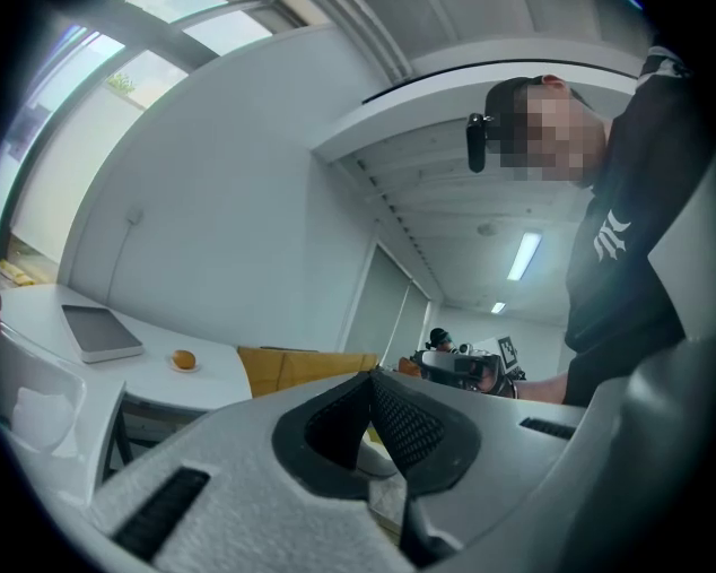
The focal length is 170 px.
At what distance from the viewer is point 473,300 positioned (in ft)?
13.394

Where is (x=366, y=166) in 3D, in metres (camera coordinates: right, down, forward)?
(0.084, -1.247, 1.556)

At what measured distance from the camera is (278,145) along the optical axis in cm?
100.6

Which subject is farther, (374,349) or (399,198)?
(374,349)

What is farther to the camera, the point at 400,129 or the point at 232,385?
the point at 400,129

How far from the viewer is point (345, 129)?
0.973m

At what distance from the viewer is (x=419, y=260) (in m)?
3.029

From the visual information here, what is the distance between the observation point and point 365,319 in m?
2.469

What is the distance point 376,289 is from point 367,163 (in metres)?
1.702

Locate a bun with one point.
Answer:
(185, 361)

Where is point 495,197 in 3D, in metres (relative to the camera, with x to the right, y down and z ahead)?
(1.328, -0.870, 1.268)

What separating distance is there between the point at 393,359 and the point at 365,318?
5.326 ft

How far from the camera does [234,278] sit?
3.213 ft

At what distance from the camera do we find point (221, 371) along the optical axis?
1.874 feet

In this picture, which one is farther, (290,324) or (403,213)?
(403,213)

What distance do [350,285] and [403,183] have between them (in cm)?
124.9

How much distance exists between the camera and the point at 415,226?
89.67 inches

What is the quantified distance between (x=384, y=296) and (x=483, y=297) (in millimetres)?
2852
